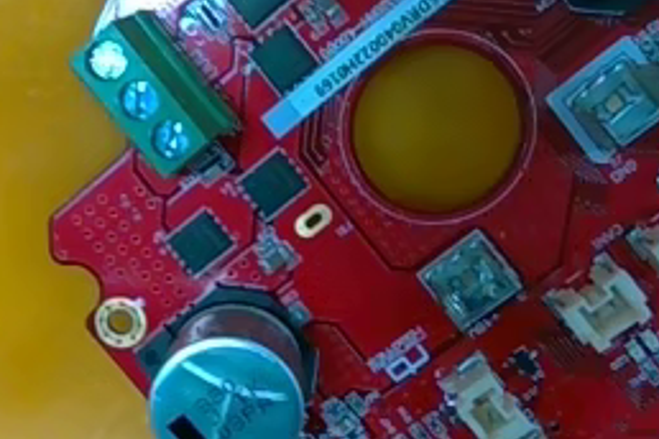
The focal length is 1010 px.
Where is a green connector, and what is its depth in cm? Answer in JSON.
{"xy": [136, 70], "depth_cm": 9.8}
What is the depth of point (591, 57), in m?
0.106
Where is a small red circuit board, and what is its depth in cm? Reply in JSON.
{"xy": [374, 404], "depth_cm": 11.8}
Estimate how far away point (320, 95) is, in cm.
11.0
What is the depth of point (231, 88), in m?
0.111
